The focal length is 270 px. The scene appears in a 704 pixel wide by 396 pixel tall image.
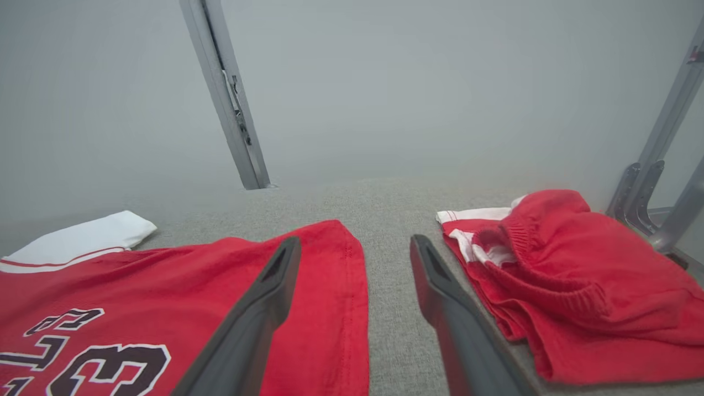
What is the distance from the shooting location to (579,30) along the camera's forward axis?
553 millimetres

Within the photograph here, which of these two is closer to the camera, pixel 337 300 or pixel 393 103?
pixel 337 300

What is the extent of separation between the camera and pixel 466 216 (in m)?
0.285

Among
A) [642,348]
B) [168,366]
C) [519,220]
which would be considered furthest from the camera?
[519,220]

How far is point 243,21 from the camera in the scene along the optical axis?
57.2cm

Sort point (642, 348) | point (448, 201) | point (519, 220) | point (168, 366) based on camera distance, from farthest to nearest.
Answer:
point (448, 201) > point (519, 220) > point (168, 366) > point (642, 348)

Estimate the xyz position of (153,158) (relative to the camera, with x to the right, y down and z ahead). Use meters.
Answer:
(-0.505, -0.100, 0.698)

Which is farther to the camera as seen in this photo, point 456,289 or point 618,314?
point 618,314

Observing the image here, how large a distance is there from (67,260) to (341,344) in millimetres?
309

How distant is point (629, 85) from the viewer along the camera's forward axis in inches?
23.43

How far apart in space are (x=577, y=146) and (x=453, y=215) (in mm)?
602

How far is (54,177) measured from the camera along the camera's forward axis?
2.378ft

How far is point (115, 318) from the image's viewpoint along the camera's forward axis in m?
0.202

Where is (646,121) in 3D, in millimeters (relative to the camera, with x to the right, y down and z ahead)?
(699, -183, 630)

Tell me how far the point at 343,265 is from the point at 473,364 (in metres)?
0.185

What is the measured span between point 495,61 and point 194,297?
0.678 meters

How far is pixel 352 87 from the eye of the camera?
624 mm

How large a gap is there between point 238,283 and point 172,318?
53 millimetres

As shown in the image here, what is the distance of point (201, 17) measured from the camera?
566mm

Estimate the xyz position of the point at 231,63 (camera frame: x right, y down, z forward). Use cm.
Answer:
(-26.0, -29.1, 60.9)

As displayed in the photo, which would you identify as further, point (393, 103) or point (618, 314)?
point (393, 103)

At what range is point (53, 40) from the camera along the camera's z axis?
57.0 centimetres

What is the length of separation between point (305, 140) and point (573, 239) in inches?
23.08
